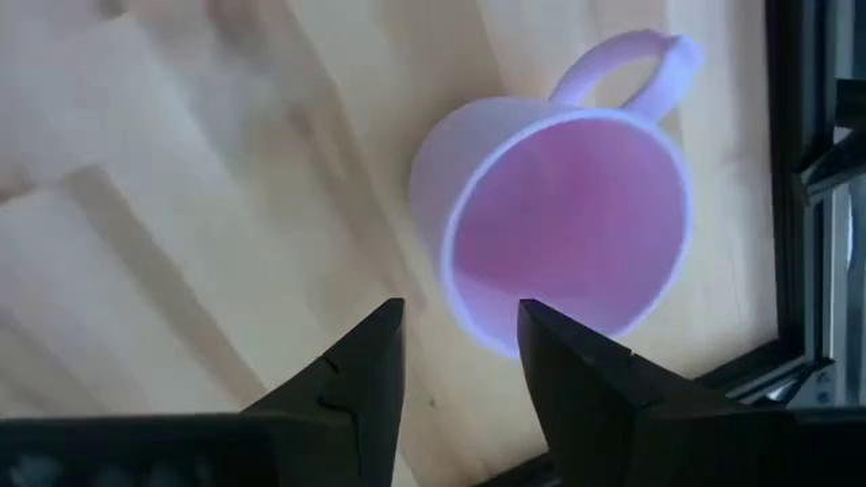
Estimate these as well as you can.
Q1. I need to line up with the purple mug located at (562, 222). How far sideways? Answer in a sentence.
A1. I'd say 51 millimeters to the right.

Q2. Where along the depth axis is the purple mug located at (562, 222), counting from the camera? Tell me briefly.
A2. 208 millimeters.

